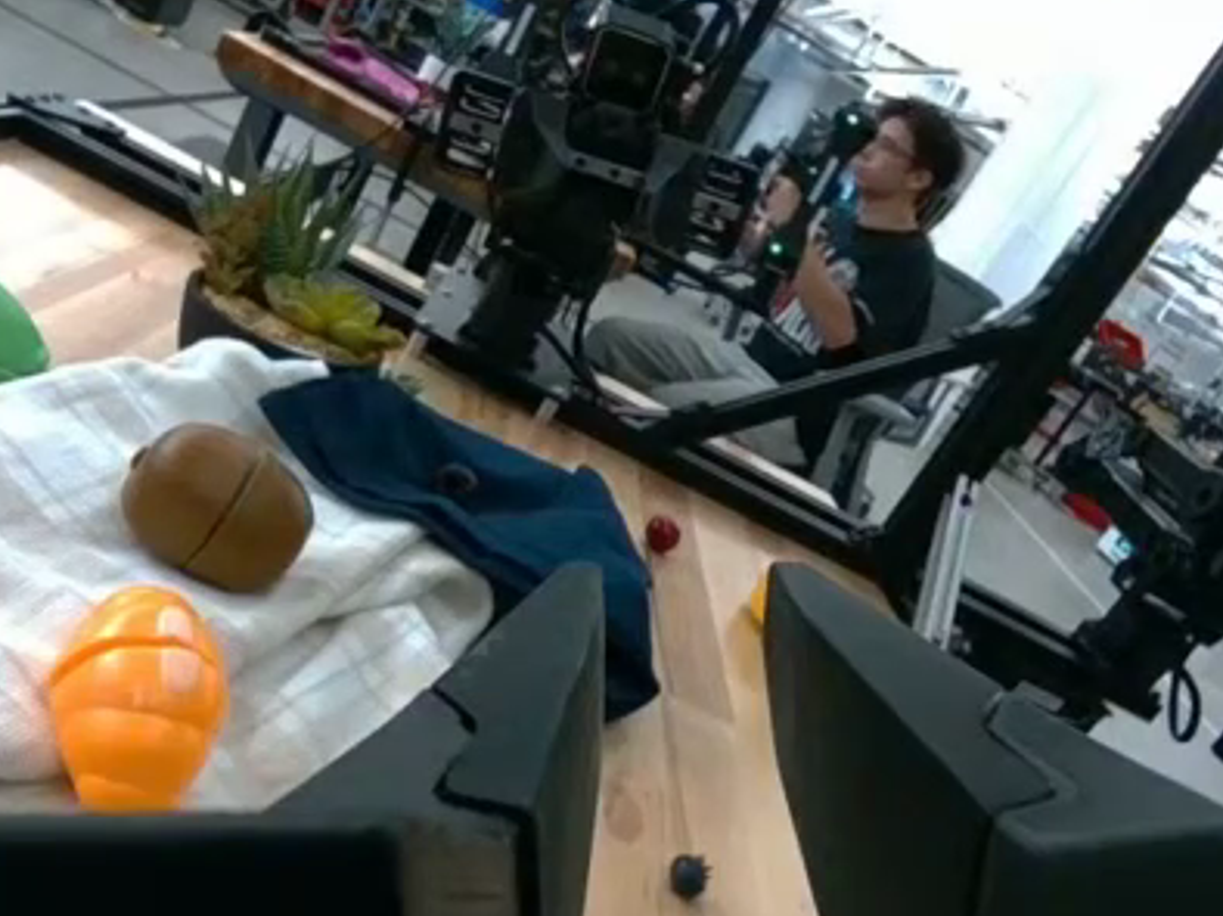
Operator: Can you work out the 3D position of the brown ball relative to the camera? Please use x right, y down, z forward and give the numbers in m.
Robot: -0.140, 0.020, 0.354
